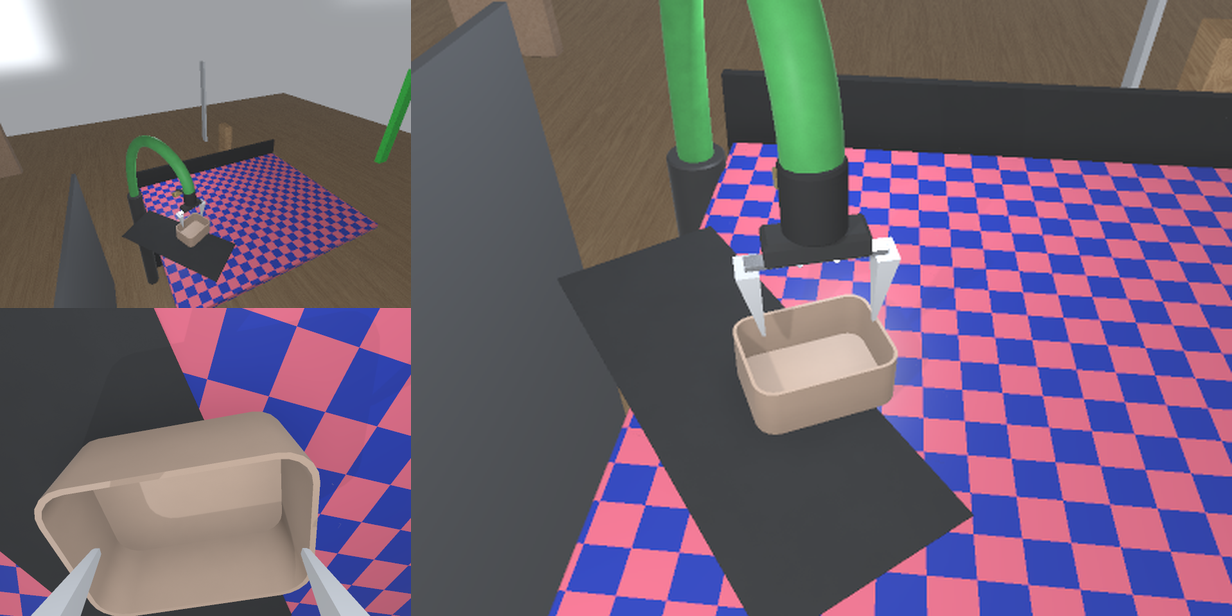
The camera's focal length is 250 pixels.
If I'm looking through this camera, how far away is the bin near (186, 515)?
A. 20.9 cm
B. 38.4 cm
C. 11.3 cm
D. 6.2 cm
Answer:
A.
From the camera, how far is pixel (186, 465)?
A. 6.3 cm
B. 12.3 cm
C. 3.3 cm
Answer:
B.
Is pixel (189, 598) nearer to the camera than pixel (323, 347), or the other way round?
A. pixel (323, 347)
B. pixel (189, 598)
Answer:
A.
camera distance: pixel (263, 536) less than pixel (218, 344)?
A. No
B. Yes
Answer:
A.
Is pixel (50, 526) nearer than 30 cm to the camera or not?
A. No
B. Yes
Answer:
B.
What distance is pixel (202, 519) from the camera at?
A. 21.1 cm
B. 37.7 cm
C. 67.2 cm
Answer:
A.
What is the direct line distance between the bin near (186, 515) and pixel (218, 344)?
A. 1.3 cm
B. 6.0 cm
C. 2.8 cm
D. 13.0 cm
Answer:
D.
